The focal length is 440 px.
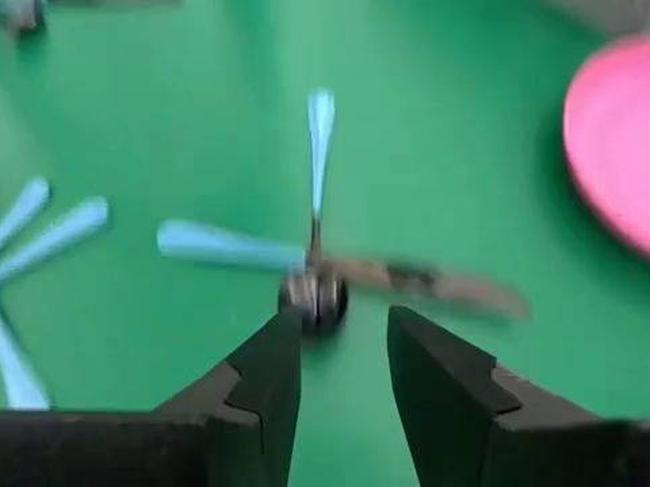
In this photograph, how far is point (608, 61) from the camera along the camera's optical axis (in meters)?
0.315

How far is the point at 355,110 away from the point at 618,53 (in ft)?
0.611

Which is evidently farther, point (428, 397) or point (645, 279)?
point (645, 279)

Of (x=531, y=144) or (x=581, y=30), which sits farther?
(x=581, y=30)

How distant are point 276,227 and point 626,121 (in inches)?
10.06

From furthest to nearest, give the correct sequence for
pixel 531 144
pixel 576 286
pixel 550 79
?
1. pixel 550 79
2. pixel 531 144
3. pixel 576 286

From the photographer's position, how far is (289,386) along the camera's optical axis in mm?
78

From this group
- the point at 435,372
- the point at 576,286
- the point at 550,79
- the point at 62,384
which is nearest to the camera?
the point at 435,372

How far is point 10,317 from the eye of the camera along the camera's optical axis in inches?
10.40

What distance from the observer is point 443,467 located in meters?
0.075

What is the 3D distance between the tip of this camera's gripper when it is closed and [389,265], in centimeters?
16.2

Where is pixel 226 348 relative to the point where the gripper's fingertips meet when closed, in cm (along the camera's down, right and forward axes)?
(4.2, -6.3, 14.5)

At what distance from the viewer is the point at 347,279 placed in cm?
26.8

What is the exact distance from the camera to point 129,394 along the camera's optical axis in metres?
0.243

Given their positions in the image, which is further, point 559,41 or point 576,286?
point 559,41

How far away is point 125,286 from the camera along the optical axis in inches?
10.74

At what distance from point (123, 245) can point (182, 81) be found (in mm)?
151

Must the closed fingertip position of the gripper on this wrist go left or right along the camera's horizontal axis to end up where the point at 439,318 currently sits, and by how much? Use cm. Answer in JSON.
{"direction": "right", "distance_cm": 6.2}

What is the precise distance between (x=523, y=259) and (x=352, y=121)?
0.154 m

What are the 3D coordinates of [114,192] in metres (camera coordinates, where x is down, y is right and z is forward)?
(-0.036, -0.150, 0.306)

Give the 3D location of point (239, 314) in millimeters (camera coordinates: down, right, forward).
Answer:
(43, -52, 263)

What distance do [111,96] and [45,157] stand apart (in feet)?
0.236

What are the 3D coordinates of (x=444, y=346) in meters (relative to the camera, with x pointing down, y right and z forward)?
(0.019, 0.022, 0.083)

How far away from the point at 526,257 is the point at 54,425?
0.933 feet

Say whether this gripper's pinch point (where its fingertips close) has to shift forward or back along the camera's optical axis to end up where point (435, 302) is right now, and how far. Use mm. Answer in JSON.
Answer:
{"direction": "forward", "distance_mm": 156}

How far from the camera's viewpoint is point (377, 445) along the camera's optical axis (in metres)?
0.230

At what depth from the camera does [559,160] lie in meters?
0.311
